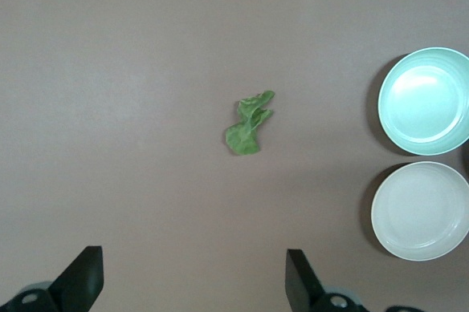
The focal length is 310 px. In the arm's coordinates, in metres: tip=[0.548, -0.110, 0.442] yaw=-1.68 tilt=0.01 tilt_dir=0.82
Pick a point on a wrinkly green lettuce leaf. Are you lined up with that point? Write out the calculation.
Wrinkly green lettuce leaf: at (241, 135)
Going straight down, the gripper lands at: (212, 160)
Error right in the image ~ 0.056 m
Error up in the image ~ 0.049 m
Image right, in the arm's axes = (cos(yaw), sin(yaw)) = (cos(-1.68), sin(-1.68)) = (-0.109, -0.994)
Image up, in the arm's axes = (-sin(yaw), cos(yaw)) = (0.994, -0.109)
Move = error right * image right + error up * image up = 0.056 * (-0.109, -0.994) + 0.049 * (0.994, -0.109) = (0.043, -0.061) m
Target = tip + move = (0.548, -0.110) + (0.043, -0.061) = (0.591, -0.171) m
Distance to move = sqrt(0.043**2 + (-0.061)**2) = 0.075 m
Lined up (within 0.02 m)? 0.075 >= 0.02, so no
